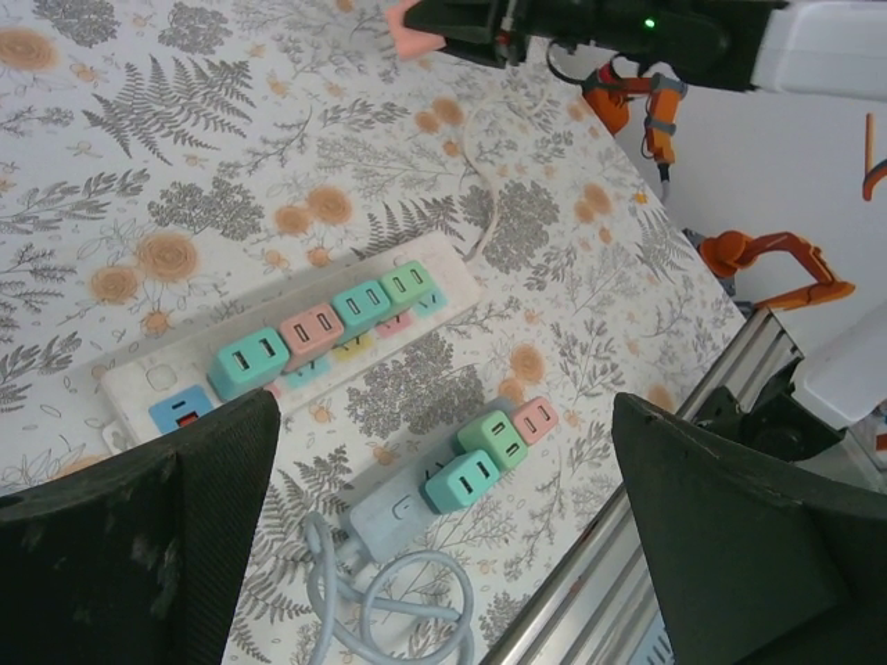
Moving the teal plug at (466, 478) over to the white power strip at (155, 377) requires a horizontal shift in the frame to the left.
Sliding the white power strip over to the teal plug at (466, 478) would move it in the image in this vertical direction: down.
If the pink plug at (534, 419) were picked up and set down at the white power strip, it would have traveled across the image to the left.
